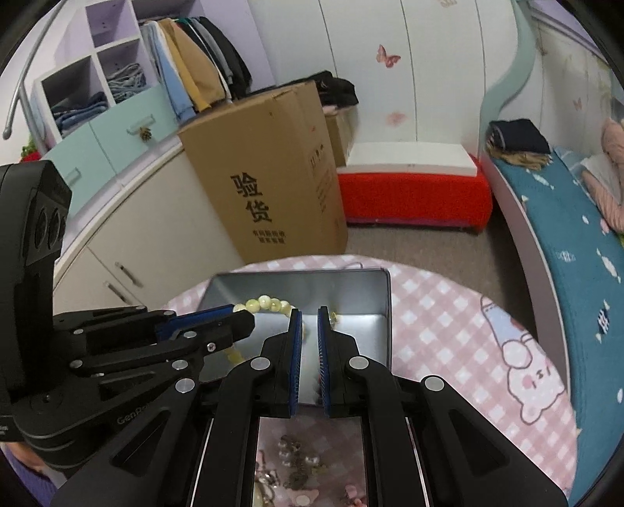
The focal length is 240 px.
Which object has the greater depth, pixel x=113, y=211 or pixel x=348, y=339?
Pixel x=113, y=211
Going by depth from the camera, is pixel x=272, y=343 the nearer one relative to pixel x=319, y=201? Answer yes or no.
Yes
Report the point-to-point distance between pixel x=319, y=201 and pixel x=271, y=362. A rough figure will do.
81 cm
Range to pixel x=271, y=362? A rough figure will do.
8 cm
What depth does the camera see pixel x=334, y=236 at? A rough figure will do.
106 cm
Give me the depth of pixel x=140, y=292. A rough figure will do.
67 cm
